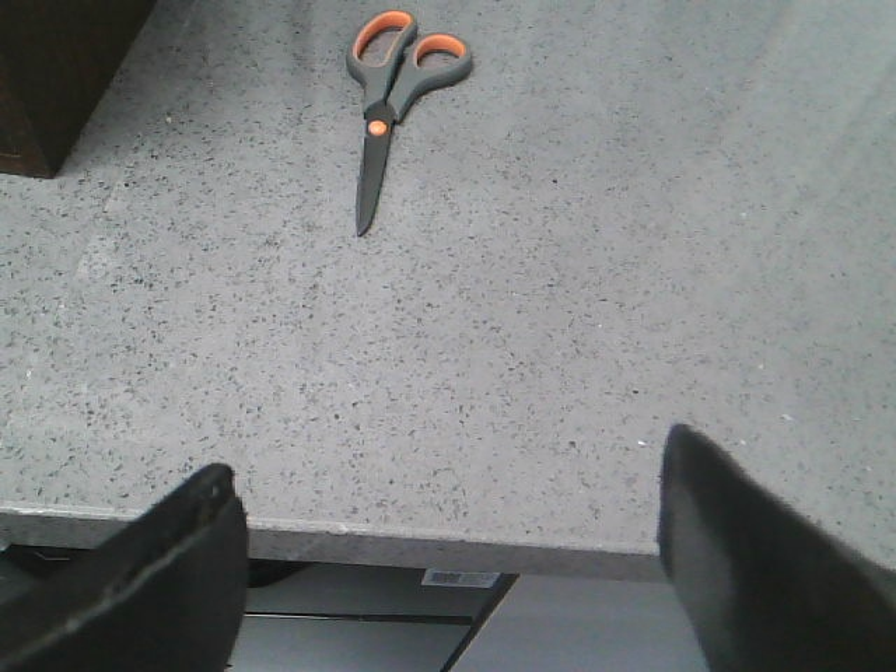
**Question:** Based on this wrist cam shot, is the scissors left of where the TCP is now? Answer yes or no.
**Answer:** yes

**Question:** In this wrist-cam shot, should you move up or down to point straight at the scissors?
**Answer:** up

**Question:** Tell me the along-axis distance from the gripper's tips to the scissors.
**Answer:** about 365 millimetres

